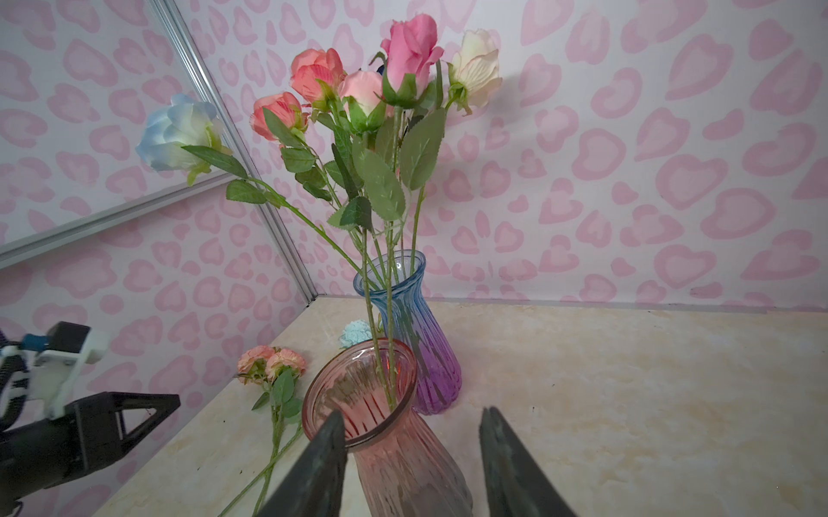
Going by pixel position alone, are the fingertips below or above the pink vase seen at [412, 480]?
above
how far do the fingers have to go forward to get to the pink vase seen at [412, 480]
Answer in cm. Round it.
8 centimetres
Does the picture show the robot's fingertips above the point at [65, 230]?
no
